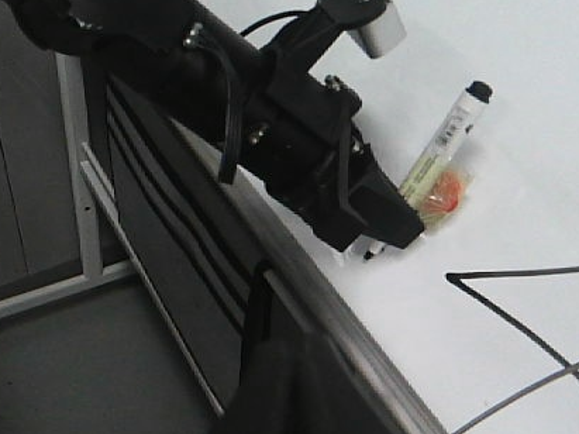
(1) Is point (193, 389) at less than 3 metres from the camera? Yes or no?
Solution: Yes.
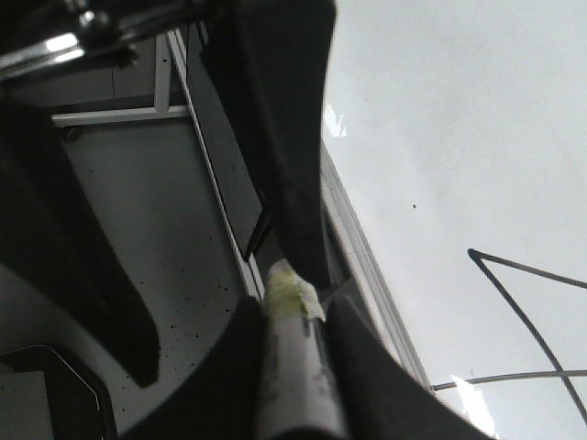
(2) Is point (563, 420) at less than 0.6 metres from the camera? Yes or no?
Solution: Yes.
